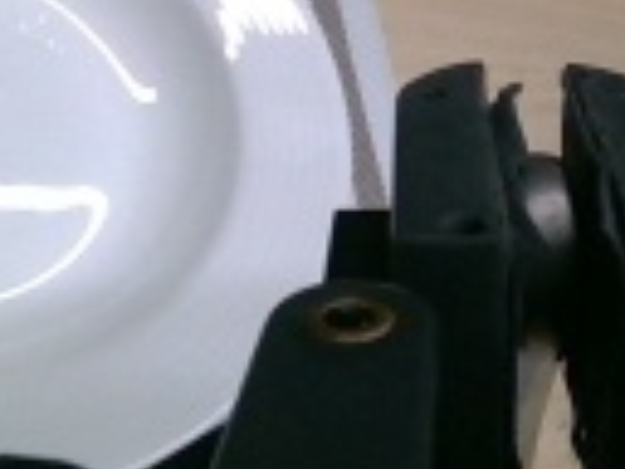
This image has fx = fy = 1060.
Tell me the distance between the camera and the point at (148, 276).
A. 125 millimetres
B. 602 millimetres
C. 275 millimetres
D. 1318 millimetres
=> C.
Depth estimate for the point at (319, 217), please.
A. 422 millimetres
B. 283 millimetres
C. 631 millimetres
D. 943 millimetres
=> B.
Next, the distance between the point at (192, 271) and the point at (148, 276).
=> 11 millimetres.
